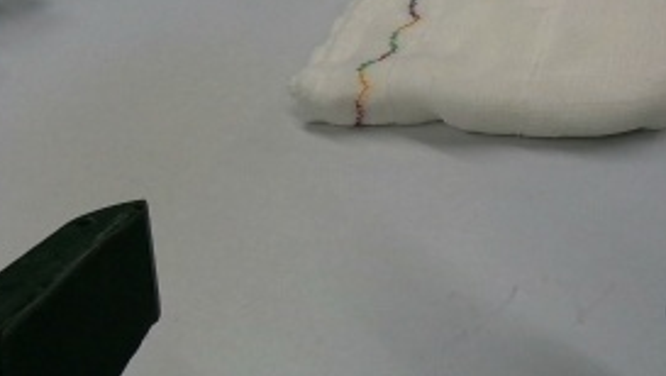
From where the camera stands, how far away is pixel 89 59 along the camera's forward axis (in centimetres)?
32.4

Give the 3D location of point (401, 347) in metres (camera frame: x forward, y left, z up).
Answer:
(0.146, -0.019, -0.044)

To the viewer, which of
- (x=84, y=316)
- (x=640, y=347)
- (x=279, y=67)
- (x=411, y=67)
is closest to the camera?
(x=84, y=316)

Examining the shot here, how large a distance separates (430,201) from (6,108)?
263 mm

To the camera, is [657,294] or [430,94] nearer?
[657,294]

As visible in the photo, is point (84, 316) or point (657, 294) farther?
point (657, 294)

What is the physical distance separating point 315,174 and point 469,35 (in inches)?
3.13

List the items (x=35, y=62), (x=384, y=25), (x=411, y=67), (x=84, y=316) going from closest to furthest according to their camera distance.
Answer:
1. (x=84, y=316)
2. (x=411, y=67)
3. (x=384, y=25)
4. (x=35, y=62)

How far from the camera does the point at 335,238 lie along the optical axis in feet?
0.583

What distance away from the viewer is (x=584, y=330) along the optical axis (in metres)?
0.133

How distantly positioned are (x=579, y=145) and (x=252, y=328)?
0.121m

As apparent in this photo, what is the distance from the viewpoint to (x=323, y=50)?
232 millimetres

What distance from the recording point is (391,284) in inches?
6.29

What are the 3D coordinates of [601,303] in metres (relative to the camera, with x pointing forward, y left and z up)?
(0.136, -0.071, -0.031)

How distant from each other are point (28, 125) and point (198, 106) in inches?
4.19

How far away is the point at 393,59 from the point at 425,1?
4.2cm

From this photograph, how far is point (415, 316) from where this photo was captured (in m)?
0.151

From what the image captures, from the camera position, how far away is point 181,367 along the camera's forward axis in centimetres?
16.3

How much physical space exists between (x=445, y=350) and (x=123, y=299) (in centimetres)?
9.0

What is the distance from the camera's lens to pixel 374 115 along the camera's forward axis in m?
0.202

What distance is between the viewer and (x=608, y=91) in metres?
0.166

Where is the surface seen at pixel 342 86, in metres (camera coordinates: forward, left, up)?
(0.204, -0.004, 0.039)

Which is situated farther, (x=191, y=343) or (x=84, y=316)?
(x=191, y=343)
